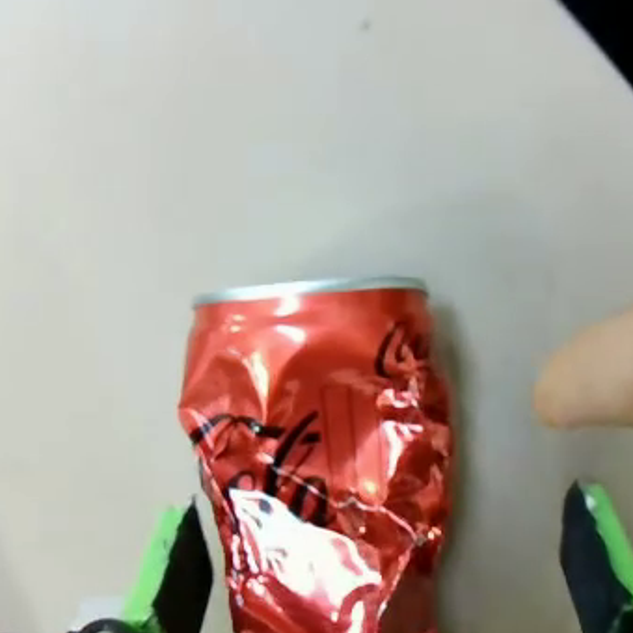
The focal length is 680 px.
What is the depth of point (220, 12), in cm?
18.0
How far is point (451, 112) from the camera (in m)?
0.166
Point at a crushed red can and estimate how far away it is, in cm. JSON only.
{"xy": [321, 471], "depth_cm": 12.1}
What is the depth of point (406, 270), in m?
0.165
